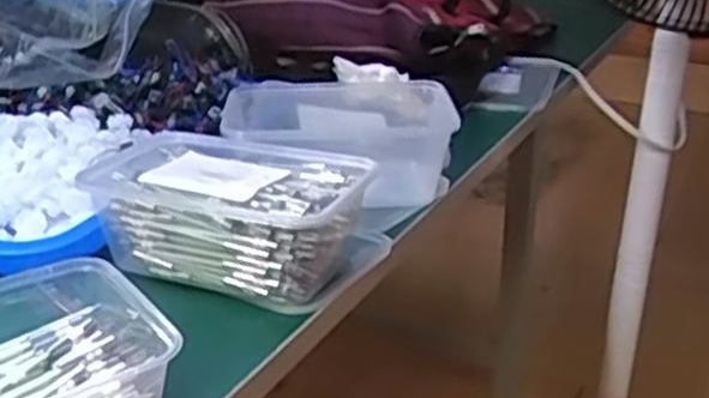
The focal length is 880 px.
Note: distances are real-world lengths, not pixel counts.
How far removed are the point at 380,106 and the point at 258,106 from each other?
0.345 feet

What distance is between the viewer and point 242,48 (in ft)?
2.749

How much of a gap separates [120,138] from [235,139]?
13.4cm

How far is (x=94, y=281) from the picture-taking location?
0.448 m

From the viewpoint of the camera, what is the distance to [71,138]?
2.196 feet

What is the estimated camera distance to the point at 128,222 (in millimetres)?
538

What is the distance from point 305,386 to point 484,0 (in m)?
0.766

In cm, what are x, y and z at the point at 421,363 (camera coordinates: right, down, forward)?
(11.1, 27.4, 148.0)

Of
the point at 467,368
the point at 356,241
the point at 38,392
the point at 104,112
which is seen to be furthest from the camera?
the point at 467,368

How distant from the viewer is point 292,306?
1.710ft

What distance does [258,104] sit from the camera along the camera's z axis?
73.0cm

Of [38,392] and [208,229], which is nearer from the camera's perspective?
[38,392]

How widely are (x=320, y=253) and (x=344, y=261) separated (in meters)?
0.048

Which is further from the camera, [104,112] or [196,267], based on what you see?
[104,112]

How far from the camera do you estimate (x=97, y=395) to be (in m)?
0.376

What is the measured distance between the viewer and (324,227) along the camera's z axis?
1.665ft

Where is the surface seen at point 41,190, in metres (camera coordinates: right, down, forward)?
(-0.220, -0.006, 0.609)

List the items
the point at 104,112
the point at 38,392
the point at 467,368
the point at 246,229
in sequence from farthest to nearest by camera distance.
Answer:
the point at 467,368
the point at 104,112
the point at 246,229
the point at 38,392

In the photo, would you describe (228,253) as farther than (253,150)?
No

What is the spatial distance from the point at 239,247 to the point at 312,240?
0.146 ft

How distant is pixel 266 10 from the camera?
3.124ft

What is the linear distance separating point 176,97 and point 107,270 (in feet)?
1.045

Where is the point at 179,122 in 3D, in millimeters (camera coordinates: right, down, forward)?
(-149, -65, 743)
